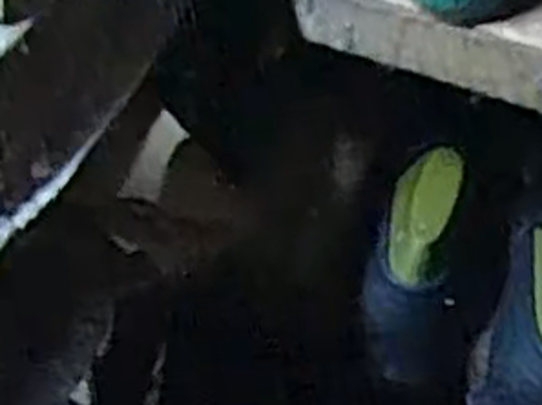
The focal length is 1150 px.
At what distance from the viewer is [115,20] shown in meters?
0.59

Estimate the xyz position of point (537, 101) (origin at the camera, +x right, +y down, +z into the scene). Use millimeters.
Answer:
(162, -63, 727)

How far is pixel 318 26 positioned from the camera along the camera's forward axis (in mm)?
742

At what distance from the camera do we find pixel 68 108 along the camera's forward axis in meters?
0.54

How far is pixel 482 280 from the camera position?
0.96 metres

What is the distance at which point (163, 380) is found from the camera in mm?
1070

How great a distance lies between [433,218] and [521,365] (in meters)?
0.12

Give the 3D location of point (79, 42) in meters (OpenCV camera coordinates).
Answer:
(-0.093, -0.077, 0.548)

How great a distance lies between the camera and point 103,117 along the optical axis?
564 millimetres

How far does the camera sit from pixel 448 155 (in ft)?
2.76

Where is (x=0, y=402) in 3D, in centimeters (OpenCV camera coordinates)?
(-24.1, 17.9, 102.2)

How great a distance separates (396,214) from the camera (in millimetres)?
836

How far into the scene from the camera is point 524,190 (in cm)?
98.9
